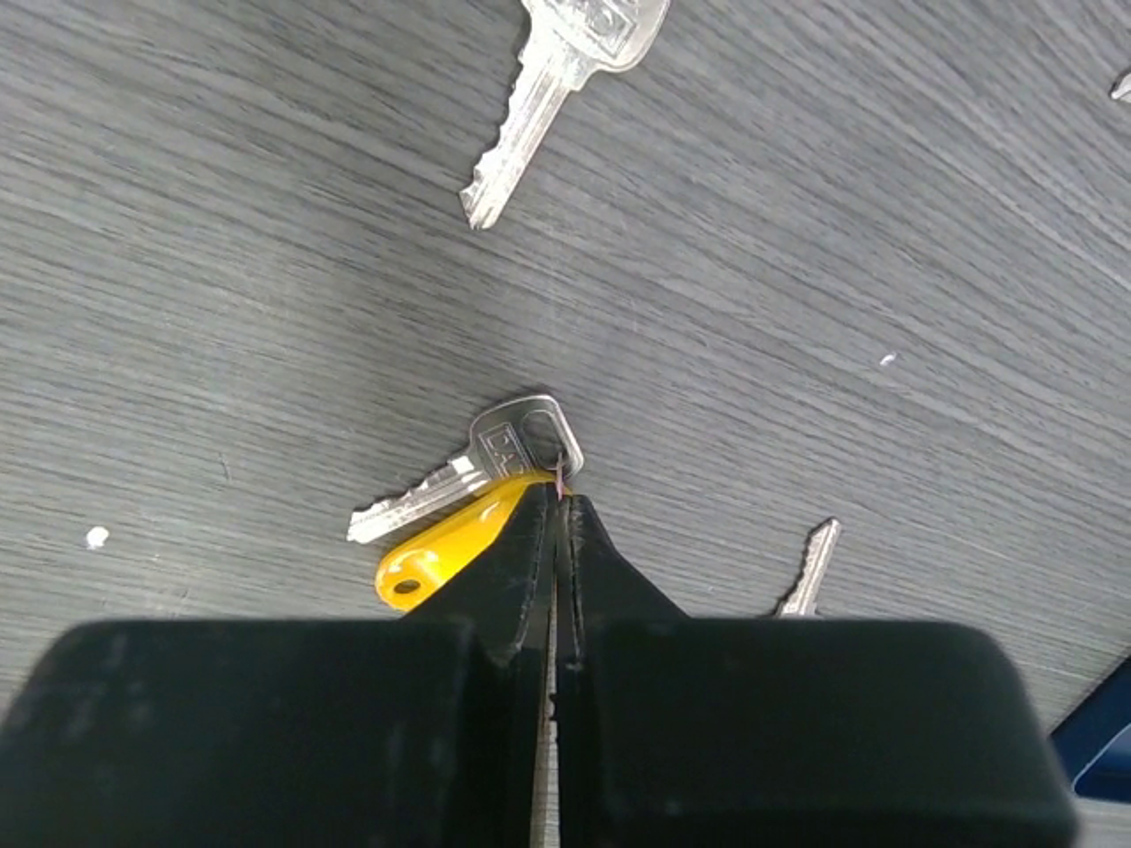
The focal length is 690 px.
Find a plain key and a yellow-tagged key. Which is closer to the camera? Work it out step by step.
Plain key: pixel (578, 36), depth ≈ 11.0 cm
Yellow-tagged key: pixel (417, 566), depth ≈ 15.3 cm
Depths: 11.0 < 15.3
Closer: plain key
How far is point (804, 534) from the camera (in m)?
0.18
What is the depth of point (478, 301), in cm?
13.0
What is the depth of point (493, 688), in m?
0.04
